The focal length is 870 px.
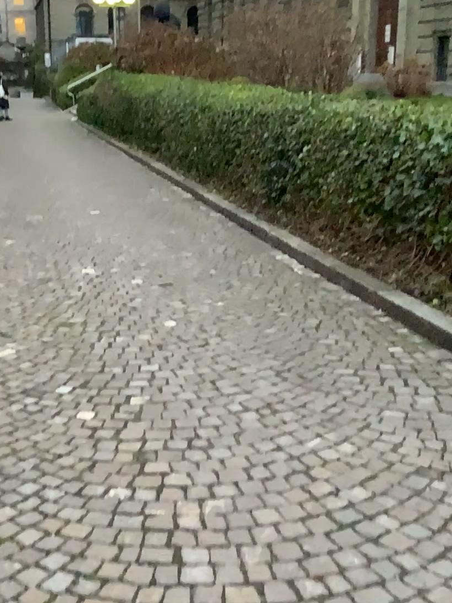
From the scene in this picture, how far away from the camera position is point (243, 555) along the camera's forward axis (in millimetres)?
2727

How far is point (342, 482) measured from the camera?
3227 millimetres

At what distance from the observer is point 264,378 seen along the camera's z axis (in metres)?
4.29

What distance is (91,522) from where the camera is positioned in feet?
9.55

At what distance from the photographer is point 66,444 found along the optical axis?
352 centimetres

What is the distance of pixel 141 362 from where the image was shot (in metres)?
4.50

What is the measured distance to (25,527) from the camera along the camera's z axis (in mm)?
2880

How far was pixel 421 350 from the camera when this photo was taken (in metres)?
4.73

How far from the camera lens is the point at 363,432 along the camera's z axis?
367cm
